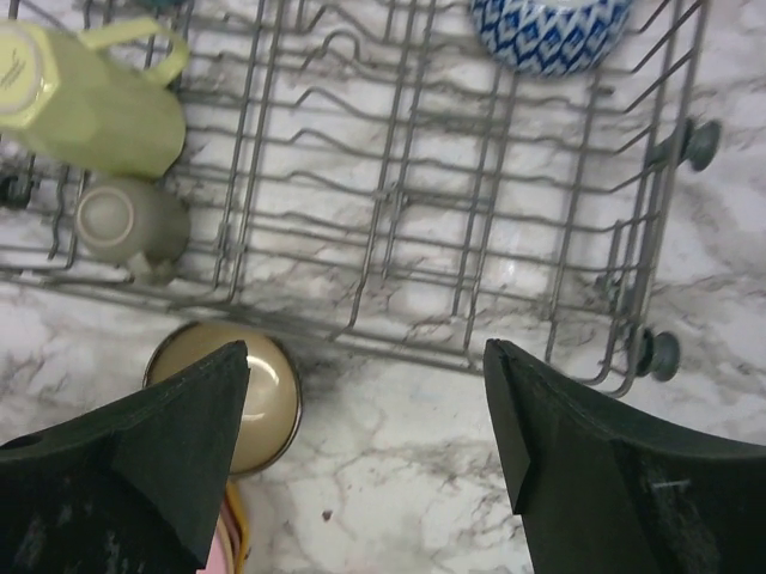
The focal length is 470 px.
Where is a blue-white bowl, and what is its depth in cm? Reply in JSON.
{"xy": [539, 36], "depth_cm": 30.3}
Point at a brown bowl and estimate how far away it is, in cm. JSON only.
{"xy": [272, 401], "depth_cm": 36.0}
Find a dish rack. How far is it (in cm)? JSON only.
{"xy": [400, 197], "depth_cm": 35.1}
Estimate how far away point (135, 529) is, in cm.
8.4
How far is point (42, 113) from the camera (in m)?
0.257
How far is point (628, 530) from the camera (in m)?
0.064
